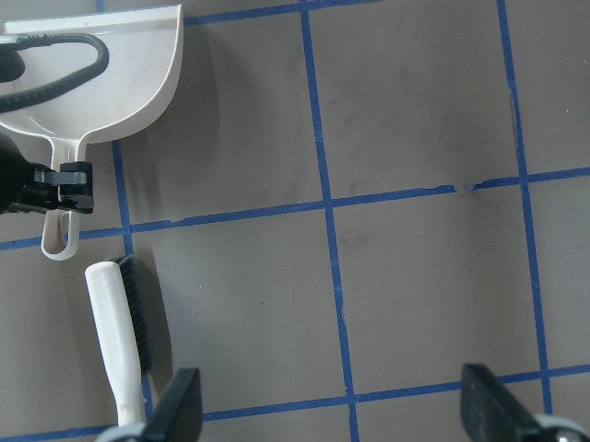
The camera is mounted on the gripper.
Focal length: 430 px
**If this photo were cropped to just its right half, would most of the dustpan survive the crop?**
No.

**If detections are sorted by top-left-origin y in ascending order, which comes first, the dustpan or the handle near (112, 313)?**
The dustpan.

